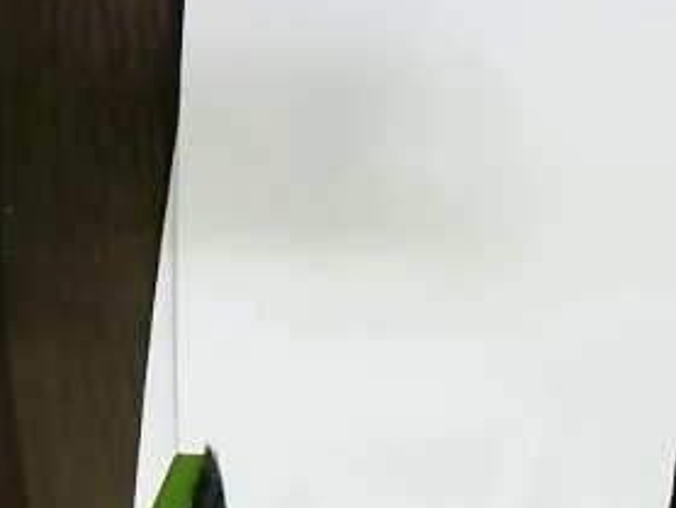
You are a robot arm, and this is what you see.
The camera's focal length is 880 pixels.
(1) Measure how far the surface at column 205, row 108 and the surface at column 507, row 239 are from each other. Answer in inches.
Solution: 3.2
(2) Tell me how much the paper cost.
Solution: Can't tell the price from a photo
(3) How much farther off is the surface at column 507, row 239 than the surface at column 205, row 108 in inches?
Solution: 1.6
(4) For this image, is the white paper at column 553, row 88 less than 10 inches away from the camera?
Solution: Yes.
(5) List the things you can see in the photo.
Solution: White paper, a dark brown surface, green and black gripper parts
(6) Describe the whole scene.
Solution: Blank white paper fills most of the view, with a soft shadow across its upper part. A dark brown, wood-like surface shows along the left side. A green and black piece, likely part of the gripper, pokes in at the bottom left, and a small dark tip shows at the bottom right edge.
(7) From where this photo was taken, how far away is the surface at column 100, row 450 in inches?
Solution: 8.3
